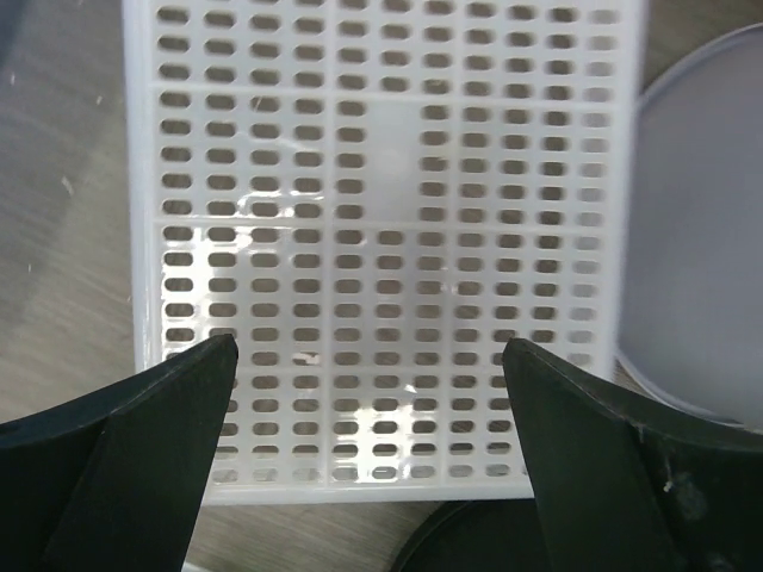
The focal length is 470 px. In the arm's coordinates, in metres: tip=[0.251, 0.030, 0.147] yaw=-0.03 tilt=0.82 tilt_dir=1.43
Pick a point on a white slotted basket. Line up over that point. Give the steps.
White slotted basket: at (379, 185)
Going straight down, the gripper lands at: (360, 331)
Offset right in the image ≈ 0.007 m
Offset up in the image ≈ 0.056 m
Image right, in the arm's axes = (cos(yaw), sin(yaw)) = (cos(-0.03), sin(-0.03)) = (1.000, -0.030)
Image up, in the arm's axes = (-sin(yaw), cos(yaw)) = (0.030, 1.000)
Move = offset right × image right + offset up × image up = 0.007 × (1.000, -0.030) + 0.056 × (0.030, 1.000) = (0.009, 0.056) m
Goal = tip + move = (0.251, 0.030) + (0.009, 0.056) = (0.260, 0.086) m
Distance to move = √(0.009² + 0.056²) = 0.057 m
Lined up before the move (within 0.02 m)? 0.057 ≥ 0.02, so no
